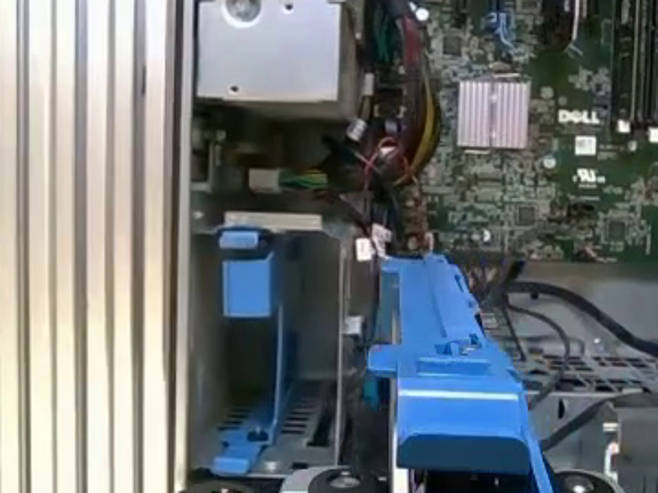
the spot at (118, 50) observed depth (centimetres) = 51.3
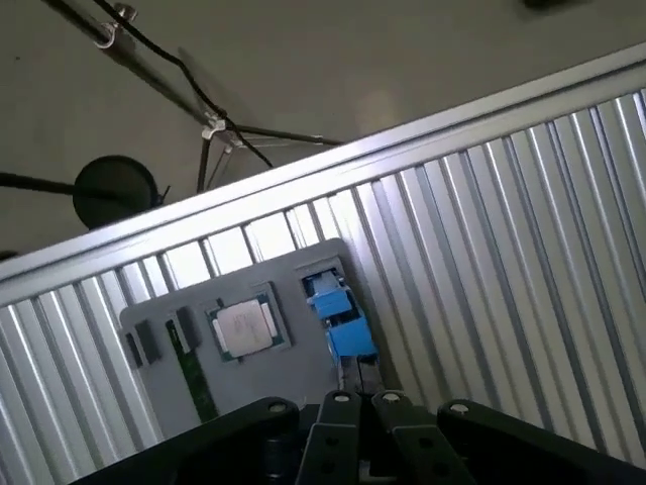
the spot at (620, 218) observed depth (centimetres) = 34.8
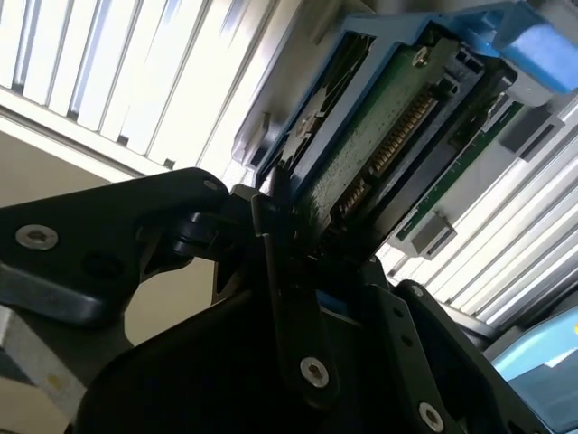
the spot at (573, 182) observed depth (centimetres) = 30.4
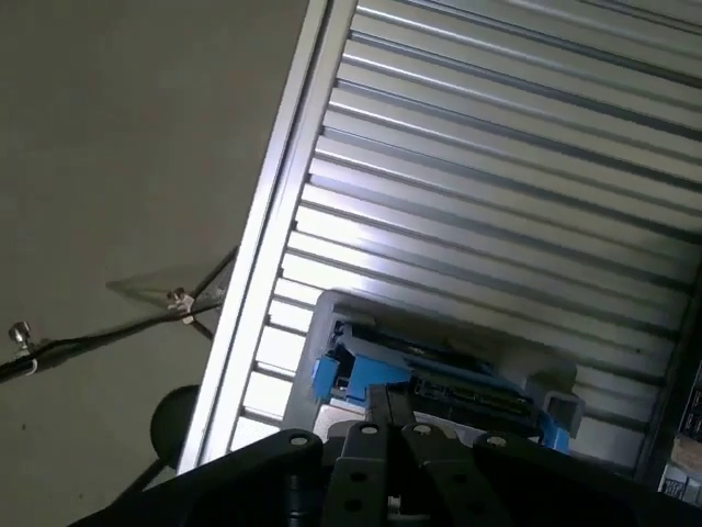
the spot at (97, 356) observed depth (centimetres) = 113.5
